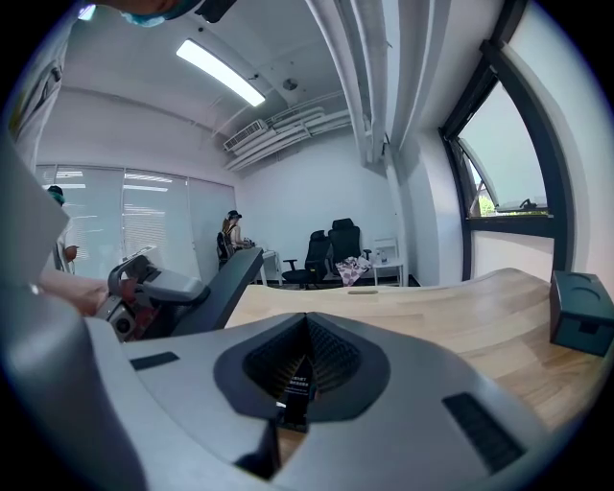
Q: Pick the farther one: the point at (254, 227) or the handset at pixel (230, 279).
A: point at (254, 227)
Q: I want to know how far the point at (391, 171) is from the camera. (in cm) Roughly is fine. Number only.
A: 164
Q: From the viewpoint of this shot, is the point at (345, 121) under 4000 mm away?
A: yes
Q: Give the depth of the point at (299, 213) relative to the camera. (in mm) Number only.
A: 2756
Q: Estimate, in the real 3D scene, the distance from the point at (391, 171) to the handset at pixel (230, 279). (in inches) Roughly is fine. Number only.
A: 85
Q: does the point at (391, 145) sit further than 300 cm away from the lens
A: no
